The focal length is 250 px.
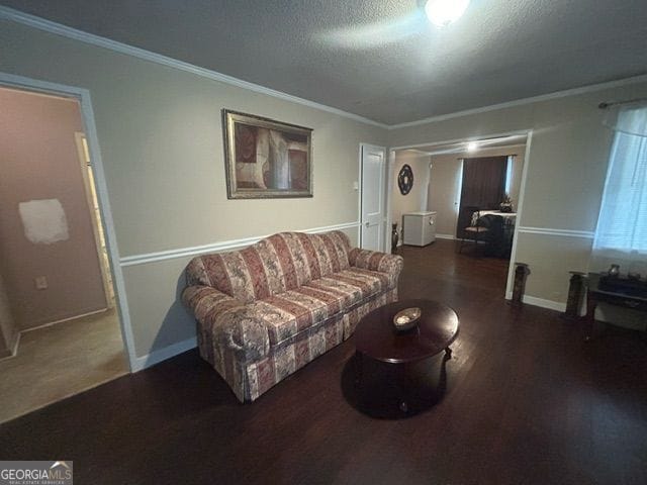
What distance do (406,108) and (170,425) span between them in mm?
3859

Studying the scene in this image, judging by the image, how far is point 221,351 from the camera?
6.01ft

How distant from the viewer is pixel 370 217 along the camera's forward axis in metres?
4.19

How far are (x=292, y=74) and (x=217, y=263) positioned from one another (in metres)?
1.78

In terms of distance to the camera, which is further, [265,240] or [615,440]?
[265,240]

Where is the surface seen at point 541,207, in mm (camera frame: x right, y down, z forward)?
(2555, -409, 2990)

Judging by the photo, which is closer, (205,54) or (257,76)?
(205,54)

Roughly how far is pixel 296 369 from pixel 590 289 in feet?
9.27

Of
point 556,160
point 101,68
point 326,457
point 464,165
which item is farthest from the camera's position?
point 464,165

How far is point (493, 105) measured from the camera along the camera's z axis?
3133 mm

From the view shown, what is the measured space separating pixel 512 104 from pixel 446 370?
3113mm

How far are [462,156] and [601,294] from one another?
525 cm

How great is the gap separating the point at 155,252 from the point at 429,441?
7.52 ft

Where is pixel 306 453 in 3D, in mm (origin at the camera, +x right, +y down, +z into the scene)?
(-90, 1141, 1380)

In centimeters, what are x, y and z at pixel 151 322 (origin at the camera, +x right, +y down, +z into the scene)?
(-141, 66, 208)

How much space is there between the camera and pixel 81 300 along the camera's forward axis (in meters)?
2.85

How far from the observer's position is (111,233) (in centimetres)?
185

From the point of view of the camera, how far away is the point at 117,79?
178 centimetres

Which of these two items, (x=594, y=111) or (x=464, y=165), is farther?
(x=464, y=165)

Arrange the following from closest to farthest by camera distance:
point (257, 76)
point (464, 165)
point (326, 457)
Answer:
point (326, 457) < point (257, 76) < point (464, 165)

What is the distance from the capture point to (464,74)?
2262mm

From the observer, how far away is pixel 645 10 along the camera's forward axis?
1.44 m

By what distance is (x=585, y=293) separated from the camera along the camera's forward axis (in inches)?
109
